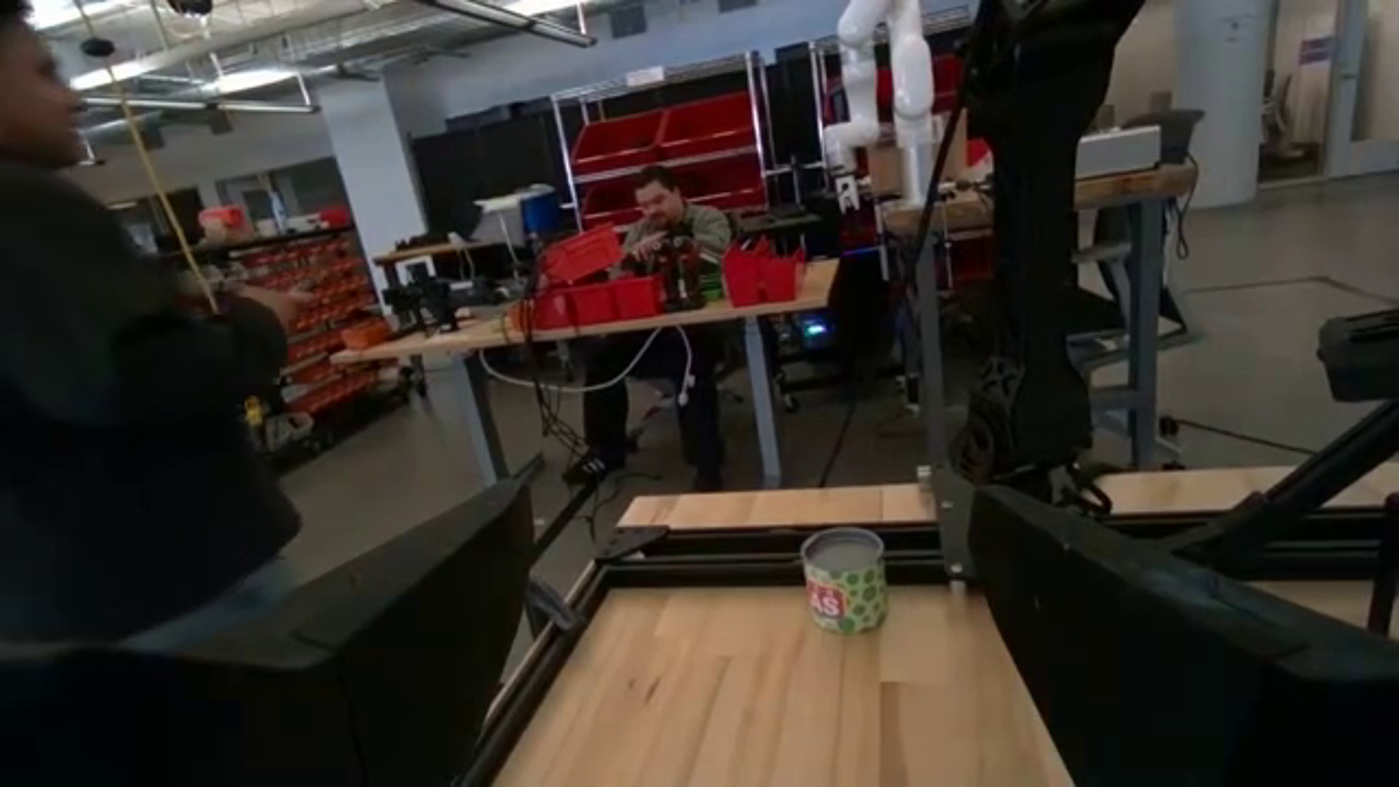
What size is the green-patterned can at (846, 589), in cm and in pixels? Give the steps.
Actual size ≈ 8.0 cm
Endpoints: (840, 531), (851, 633)
Size in the image = √((851 − 840)² + (633 − 531)²) = 103 px
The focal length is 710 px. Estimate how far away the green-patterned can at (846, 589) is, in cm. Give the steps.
Distance from the camera = focal length × actual size ÷ size in the image = 710 × 8.0 ÷ 103 = 55.1 cm
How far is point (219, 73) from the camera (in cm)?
464.1
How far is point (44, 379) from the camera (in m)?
0.70
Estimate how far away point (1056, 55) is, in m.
0.42
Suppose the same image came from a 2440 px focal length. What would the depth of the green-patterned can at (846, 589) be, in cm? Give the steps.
Distance from the camera = focal length × actual size ÷ size in the image = 2440 × 8.0 ÷ 103 = 189.5 cm
